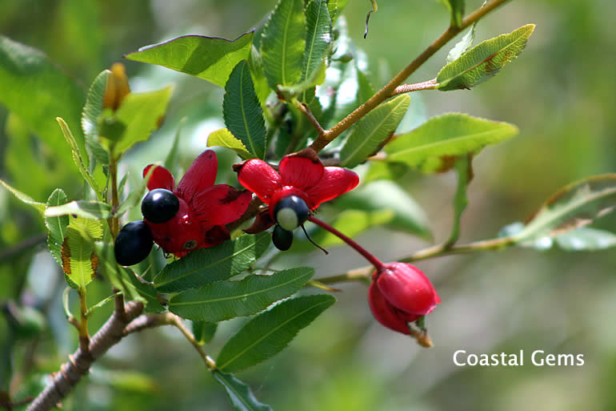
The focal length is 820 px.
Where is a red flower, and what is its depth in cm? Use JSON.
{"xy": [296, 182], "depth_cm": 17.4}
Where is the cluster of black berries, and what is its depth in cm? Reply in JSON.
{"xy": [140, 230], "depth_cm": 17.0}
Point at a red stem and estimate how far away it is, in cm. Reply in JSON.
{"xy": [349, 242], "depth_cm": 19.3}
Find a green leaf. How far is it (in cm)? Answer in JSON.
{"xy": [238, 296], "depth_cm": 17.5}
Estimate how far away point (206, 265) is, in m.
0.176
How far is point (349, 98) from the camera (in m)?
0.210
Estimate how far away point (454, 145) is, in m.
0.216
